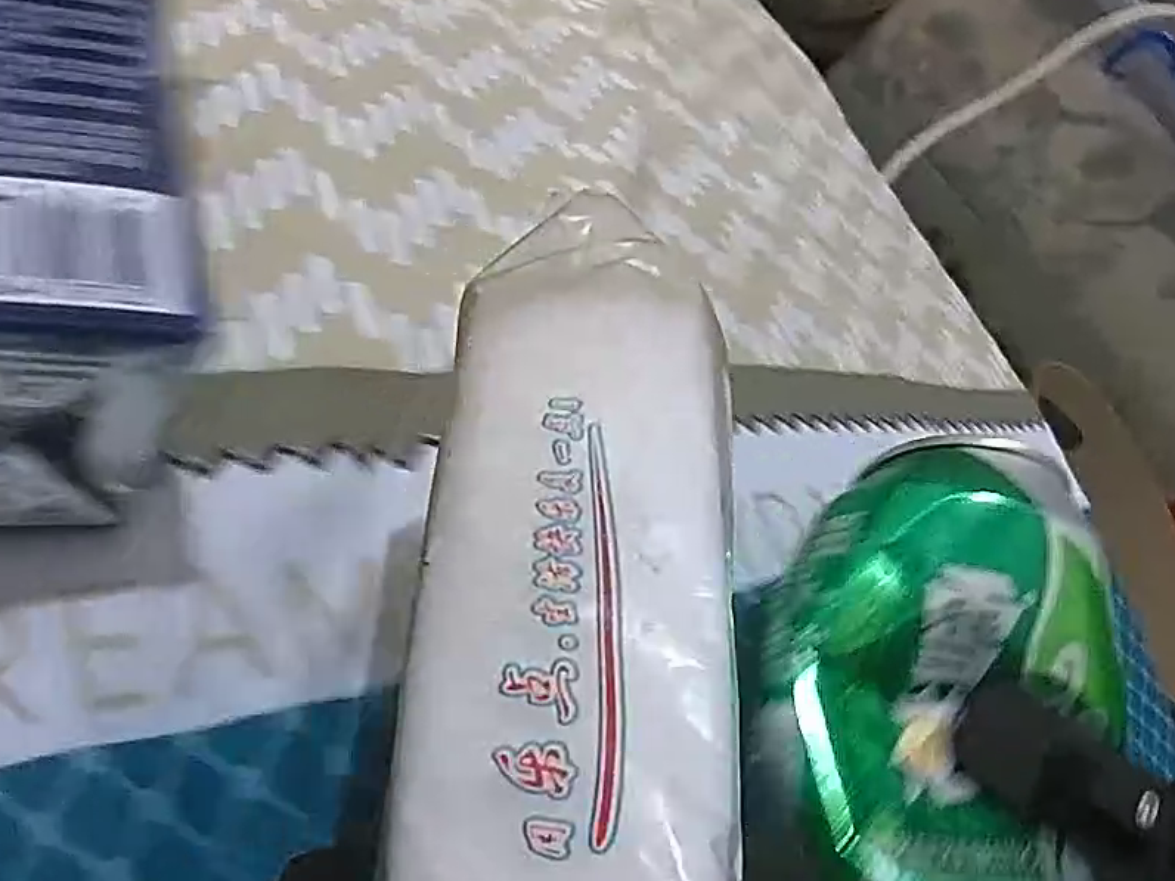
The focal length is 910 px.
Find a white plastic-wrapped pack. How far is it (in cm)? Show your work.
Location: (572, 691)
Opposite edges: (409, 655), (731, 663)
Span in the image = sqrt((731 - 409)^2 + (663 - 655)^2) = 322 px
Physical span ≈ 3.1 cm
Distance = focal length * physical span / span in the image = 910 * 3.1 / 322 = 8.8 cm
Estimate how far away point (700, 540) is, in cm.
9.3
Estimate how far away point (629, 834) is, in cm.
7.7
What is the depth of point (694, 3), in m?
0.37
